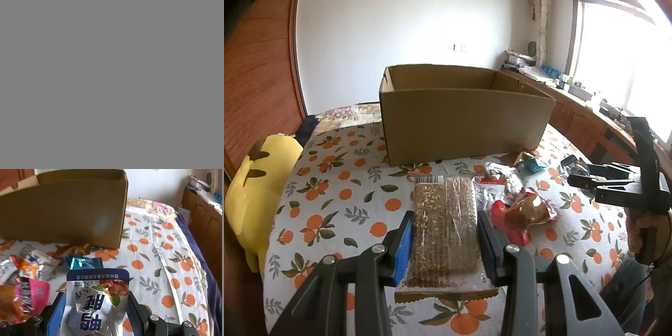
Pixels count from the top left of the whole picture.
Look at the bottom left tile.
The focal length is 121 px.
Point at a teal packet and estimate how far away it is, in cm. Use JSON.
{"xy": [84, 262], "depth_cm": 17.5}
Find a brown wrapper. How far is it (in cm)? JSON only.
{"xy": [75, 251], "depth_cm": 19.2}
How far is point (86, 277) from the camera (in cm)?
12.4
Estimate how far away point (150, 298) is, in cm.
15.3
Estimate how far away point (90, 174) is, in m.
0.29
